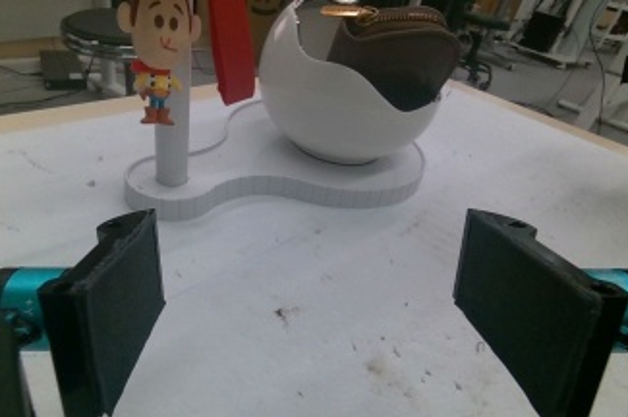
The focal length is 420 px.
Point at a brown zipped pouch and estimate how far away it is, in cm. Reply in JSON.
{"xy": [389, 49], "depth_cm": 24.7}
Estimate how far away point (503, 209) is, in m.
0.329
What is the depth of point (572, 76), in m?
3.180
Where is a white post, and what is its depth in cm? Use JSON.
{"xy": [172, 145], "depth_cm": 25.0}
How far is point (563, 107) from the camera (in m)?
2.669
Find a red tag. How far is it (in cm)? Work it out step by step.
Location: (230, 49)
Edge pixels: (214, 53), (254, 48)
Apparent size = √((254 − 214)² + (53 − 48)²) = 40 px
Real size ≈ 2.0 cm
Distance from the camera = focal length × real size ÷ apparent size = 420 × 2.0 ÷ 40 = 21.0 cm
